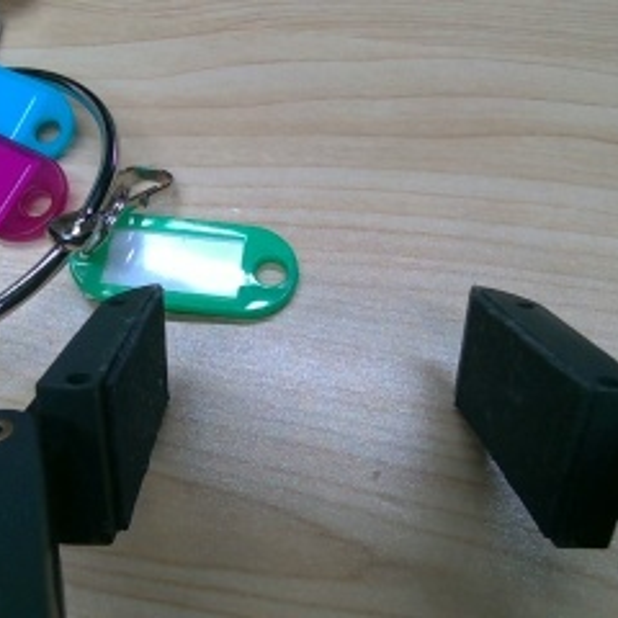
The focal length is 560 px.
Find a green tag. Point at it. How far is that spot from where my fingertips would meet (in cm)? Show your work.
Where the fingertips would meet: at (311, 341), depth ≈ 11.2 cm
Green tag: at (186, 269), depth ≈ 11.7 cm
Ahead = object depth - fingertip depth = 11.7 - 11.2 = 0.5 cm
Right of the fingertips ≈ -2.5 cm
Down from the fingertips ≈ -1.5 cm
Straight-line distance = √(ahead² + right² + down²) = √(0.5² + (-2.5)² + (-1.5)²) = 3.0 cm
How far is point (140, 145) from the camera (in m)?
0.141
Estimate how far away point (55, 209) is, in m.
0.127
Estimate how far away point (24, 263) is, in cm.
12.4
